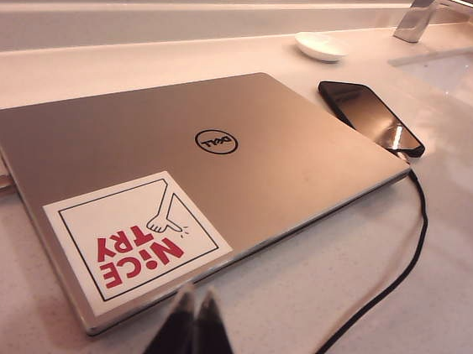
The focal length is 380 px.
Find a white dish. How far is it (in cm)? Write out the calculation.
Pixel: (322, 47)
Opposite edges: (295, 40), (347, 54)
Size in pixels = √((347 − 295)² + (54 − 40)²) = 54 px
True size ≈ 9.3 cm
Distance = focal length × true size / size in pixels = 380 × 9.3 / 54 = 65.4 cm
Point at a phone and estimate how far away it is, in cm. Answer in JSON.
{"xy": [355, 104], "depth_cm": 51.0}
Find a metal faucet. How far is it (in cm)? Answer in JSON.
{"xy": [411, 27], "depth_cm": 86.5}
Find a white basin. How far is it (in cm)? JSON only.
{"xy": [464, 73], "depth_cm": 76.2}
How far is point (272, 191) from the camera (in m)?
0.310
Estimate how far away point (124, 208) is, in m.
0.265
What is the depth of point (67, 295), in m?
0.208
